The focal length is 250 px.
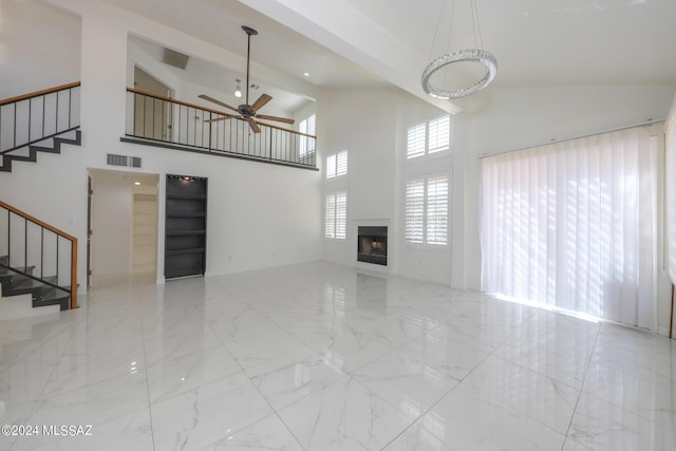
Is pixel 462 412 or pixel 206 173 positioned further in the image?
pixel 206 173

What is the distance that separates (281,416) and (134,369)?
1.55 meters

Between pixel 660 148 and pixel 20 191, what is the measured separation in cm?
951

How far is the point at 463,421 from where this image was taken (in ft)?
5.52

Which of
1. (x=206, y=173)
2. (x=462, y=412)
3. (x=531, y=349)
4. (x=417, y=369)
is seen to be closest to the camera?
(x=462, y=412)

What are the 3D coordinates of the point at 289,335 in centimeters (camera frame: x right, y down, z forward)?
(-57, 131, 294)

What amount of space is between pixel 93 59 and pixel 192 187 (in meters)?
2.88

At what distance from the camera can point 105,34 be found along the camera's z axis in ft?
16.2

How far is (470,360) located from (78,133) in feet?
23.6

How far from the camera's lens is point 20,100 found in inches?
178

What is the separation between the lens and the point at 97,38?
4863mm

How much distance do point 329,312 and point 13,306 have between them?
4401 mm

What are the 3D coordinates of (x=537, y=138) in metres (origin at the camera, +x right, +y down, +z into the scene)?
(3.28, -1.43, 4.06)

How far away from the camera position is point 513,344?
2.78 metres

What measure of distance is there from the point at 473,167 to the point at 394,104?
281cm

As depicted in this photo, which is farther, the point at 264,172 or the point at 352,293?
the point at 264,172

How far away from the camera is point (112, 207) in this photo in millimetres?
6355

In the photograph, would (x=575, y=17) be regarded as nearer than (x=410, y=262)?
Yes

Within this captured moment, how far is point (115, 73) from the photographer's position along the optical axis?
5.00m

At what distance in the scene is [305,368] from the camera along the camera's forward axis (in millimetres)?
2268

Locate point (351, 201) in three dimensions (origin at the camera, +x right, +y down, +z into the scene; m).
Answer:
(0.41, -0.75, 7.64)

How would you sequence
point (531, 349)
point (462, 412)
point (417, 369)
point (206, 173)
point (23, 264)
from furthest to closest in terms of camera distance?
point (206, 173) → point (23, 264) → point (531, 349) → point (417, 369) → point (462, 412)

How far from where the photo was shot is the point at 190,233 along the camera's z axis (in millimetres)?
5883
